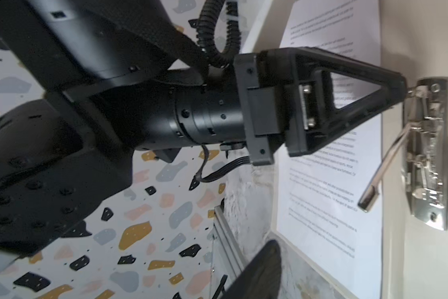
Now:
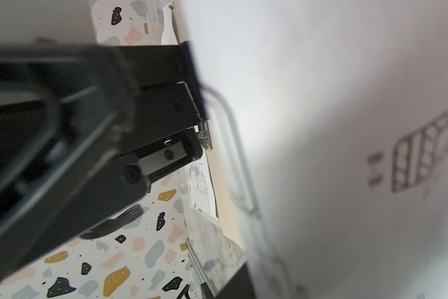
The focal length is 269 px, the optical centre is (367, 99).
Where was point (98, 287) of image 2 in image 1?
[115, 238]
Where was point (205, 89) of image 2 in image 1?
moved
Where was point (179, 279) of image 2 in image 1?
[198, 247]
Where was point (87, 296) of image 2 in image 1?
[101, 245]
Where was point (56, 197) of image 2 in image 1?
moved
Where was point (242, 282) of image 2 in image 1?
on the gripper
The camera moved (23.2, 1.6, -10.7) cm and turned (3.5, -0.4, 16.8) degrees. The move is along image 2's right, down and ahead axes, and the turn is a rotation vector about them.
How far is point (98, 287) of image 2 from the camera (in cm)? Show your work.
Same point in image 1: (115, 238)
Lens distortion: small, but non-square pixels can throw off triangulation
Depth: about 63.6 cm
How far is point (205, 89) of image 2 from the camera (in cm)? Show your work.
Same point in image 1: it moved, so can't triangulate
Depth: about 4.9 cm
